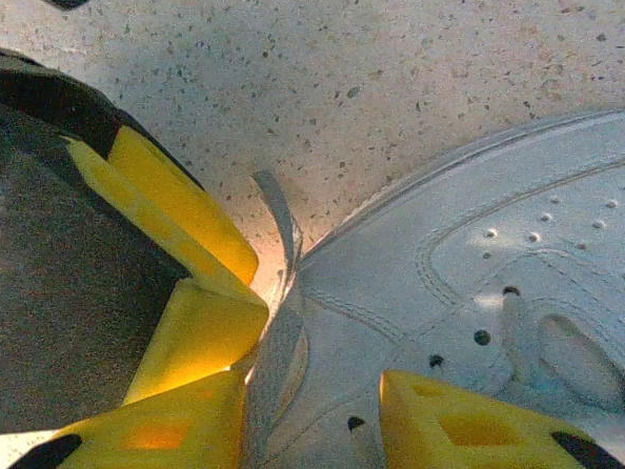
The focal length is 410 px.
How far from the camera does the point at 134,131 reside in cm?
12.9

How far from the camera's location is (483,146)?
0.445 ft

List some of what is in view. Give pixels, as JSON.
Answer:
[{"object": "lace", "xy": [279, 338]}]

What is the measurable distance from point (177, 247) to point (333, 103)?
0.109 meters

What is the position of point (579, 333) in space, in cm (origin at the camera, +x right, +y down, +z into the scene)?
(5.9, 2.2, 9.1)

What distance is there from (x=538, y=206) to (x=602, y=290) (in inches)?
1.04

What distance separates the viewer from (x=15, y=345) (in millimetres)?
73

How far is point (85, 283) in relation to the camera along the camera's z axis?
0.239 ft

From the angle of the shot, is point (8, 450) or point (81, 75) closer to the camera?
point (81, 75)

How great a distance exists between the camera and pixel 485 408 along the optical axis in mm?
71

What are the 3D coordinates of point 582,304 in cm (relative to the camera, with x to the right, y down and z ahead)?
(6.1, 1.6, 9.3)

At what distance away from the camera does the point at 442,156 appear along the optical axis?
164 mm

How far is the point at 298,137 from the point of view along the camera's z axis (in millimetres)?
174

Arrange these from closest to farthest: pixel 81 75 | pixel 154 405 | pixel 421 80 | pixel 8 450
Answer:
1. pixel 154 405
2. pixel 421 80
3. pixel 81 75
4. pixel 8 450

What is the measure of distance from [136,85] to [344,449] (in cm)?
17.4

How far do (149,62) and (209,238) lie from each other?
0.329 feet

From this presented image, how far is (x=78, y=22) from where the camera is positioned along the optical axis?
19.0 centimetres

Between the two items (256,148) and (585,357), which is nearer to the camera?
(585,357)
